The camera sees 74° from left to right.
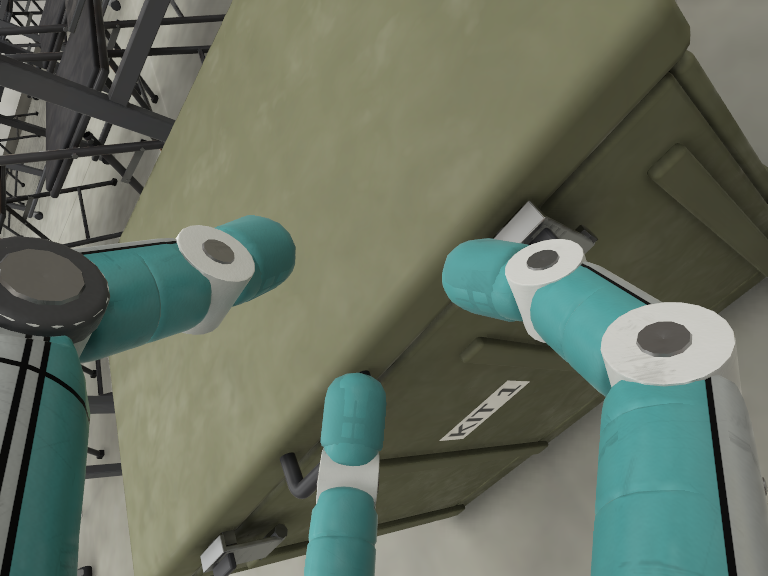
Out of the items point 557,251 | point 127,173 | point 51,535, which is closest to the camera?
point 51,535

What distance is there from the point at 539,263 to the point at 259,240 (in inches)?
2.36

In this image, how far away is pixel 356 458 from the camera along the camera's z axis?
0.454 feet

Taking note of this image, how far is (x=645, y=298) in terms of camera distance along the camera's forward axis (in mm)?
85

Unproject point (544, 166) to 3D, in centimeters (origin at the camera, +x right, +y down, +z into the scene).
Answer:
(8.1, -6.1, 25.6)

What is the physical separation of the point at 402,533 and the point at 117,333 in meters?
0.901

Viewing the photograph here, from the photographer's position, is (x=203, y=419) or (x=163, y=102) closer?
(x=203, y=419)

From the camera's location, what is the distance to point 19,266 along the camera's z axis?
69 mm

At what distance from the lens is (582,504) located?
0.669 meters

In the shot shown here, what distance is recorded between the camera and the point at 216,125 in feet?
1.683

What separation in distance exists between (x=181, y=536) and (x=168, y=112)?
1.991m

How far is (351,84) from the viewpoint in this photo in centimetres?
35.7

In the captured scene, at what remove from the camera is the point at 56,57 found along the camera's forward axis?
139.3cm

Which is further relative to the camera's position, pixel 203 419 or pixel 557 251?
pixel 203 419

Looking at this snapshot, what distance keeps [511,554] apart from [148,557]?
19.42 inches

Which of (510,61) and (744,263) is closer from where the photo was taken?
(510,61)

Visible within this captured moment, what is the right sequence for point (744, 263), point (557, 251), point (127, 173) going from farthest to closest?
point (127, 173), point (744, 263), point (557, 251)

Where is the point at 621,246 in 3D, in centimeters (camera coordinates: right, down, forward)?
(16.9, -2.9, 36.1)

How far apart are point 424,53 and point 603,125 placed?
0.389 feet

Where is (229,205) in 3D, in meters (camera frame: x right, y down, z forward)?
(-0.141, -0.075, 0.465)

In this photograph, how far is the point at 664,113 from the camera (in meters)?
0.268

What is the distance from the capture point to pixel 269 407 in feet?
1.213

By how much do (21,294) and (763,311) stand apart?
681 millimetres
